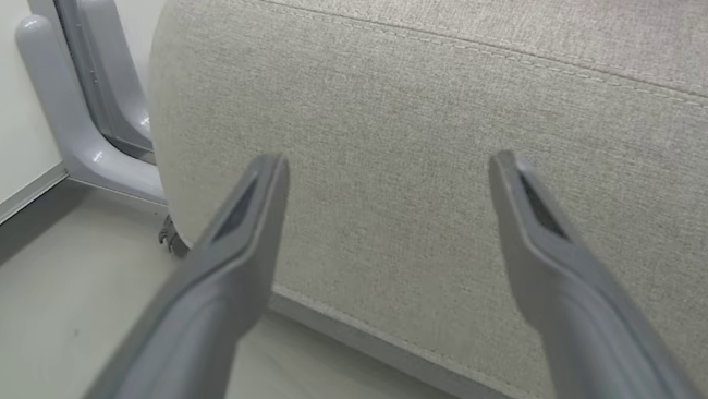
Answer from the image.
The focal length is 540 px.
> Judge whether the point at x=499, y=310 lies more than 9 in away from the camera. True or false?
true
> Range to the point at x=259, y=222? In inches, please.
Looks like 3.6 in.
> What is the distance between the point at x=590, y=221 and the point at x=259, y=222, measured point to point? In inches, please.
Close to 8.1 in.
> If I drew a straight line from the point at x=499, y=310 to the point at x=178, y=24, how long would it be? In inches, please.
Around 10.9 in, point to point.
